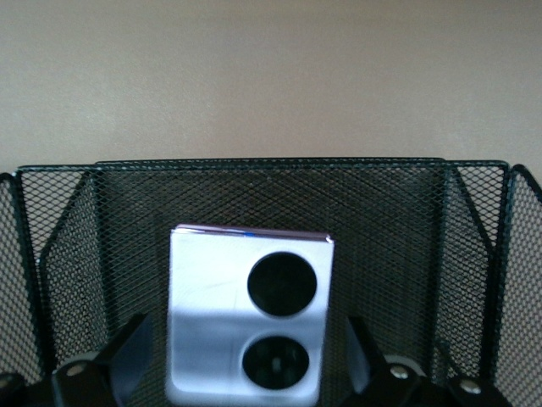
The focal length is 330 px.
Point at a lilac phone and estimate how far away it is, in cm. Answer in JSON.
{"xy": [246, 316], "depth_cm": 14.9}
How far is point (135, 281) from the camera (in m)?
0.236
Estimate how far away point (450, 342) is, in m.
0.223
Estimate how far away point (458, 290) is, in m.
0.211
